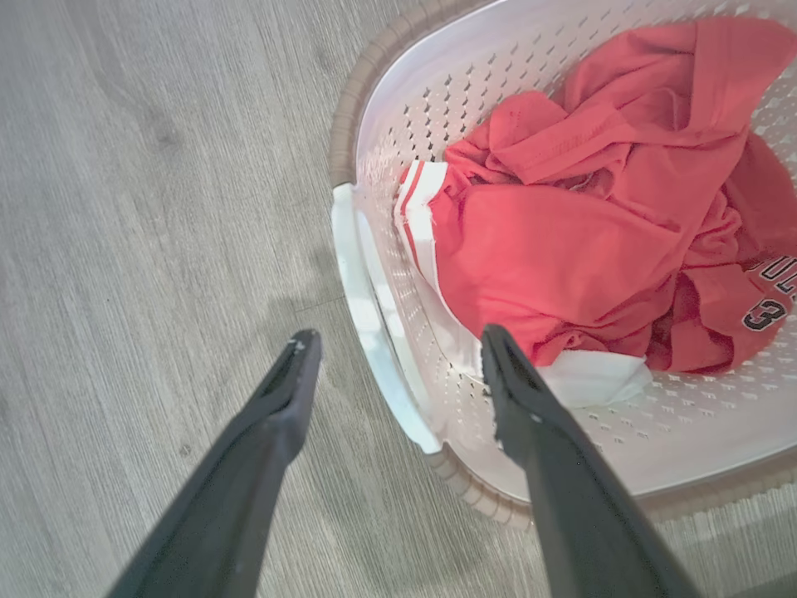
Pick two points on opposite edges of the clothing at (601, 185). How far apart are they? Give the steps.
Actual size ≈ 18.5 cm
Edge pixels: (592, 54), (613, 352)
Size in the image = sqrt((613 - 592)^2 + (352 - 54)^2) = 299 px
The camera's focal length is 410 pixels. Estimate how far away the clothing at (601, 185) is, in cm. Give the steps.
Distance = focal length * actual size / size in the image = 410 * 18.5 / 299 = 25.4 cm
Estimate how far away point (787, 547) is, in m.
0.319
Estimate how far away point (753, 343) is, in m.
0.234
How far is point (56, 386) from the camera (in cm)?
33.6
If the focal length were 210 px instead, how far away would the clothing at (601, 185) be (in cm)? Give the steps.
Distance = focal length * actual size / size in the image = 210 * 18.5 / 299 = 13.0 cm
